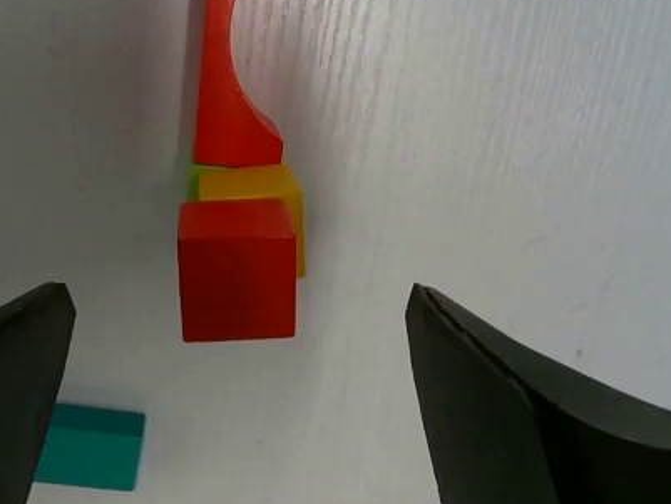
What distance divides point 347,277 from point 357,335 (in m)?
0.024

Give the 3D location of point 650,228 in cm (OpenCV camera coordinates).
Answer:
(11.0, -0.9, 24.2)

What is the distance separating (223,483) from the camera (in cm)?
25.3

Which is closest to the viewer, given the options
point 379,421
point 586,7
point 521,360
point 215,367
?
point 521,360

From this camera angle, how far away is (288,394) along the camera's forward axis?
242mm

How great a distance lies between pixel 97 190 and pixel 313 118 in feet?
0.234

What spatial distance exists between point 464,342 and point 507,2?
128 millimetres

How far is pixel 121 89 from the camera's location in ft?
0.616

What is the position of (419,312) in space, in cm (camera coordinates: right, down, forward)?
(1.8, 1.3, 14.7)

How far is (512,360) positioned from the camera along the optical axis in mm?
104

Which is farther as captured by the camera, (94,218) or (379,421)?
(379,421)

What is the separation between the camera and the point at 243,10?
0.612 ft

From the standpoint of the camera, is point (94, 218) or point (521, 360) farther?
point (94, 218)

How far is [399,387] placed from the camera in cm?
25.0

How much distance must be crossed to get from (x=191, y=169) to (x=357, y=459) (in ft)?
0.461

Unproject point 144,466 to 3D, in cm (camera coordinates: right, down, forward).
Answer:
(-7.2, 8.1, 24.3)

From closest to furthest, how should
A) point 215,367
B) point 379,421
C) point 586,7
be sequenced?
point 586,7, point 215,367, point 379,421

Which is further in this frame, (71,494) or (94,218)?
(71,494)

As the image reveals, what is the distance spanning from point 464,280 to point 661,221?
0.238 ft

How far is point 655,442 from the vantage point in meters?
0.068

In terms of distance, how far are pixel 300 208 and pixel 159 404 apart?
0.351 feet

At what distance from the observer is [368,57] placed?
0.653 ft

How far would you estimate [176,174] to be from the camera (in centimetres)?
20.1
